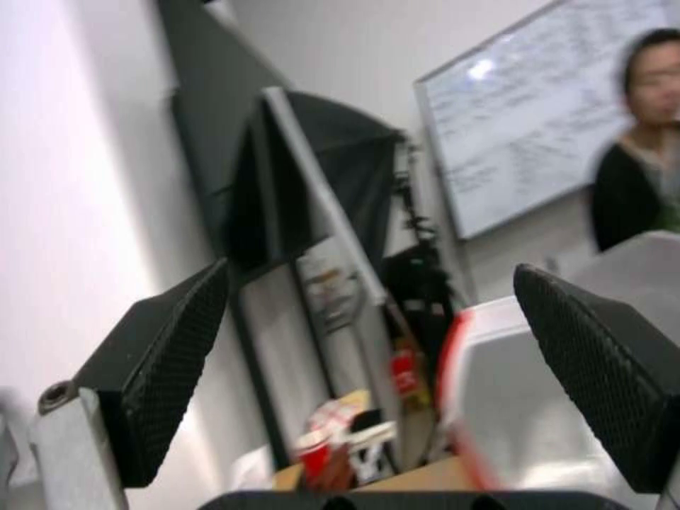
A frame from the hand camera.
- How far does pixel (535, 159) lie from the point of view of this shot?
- 2.3 meters
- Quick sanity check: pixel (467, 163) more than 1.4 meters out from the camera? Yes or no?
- yes
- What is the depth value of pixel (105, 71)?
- 0.8 meters
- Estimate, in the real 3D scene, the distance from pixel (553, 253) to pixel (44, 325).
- 2.8 meters
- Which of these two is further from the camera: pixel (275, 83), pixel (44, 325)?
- pixel (275, 83)
